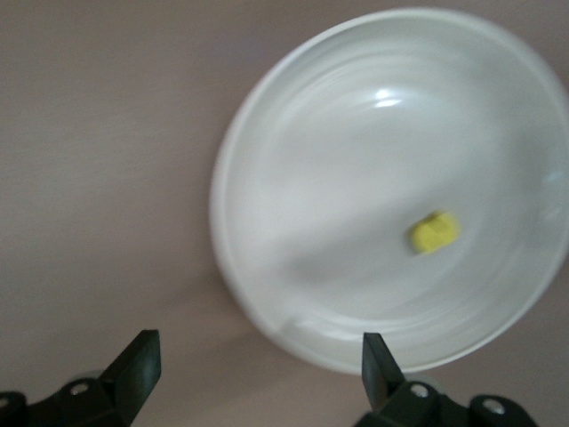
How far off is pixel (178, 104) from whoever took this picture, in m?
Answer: 0.190 meters.
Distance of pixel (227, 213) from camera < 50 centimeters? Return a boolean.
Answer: True
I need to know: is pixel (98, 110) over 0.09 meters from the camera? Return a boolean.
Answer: True
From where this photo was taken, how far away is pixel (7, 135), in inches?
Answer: It's roughly 7.4 inches from the lens.
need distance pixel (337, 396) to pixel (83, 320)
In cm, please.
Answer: approx 17.4 centimeters
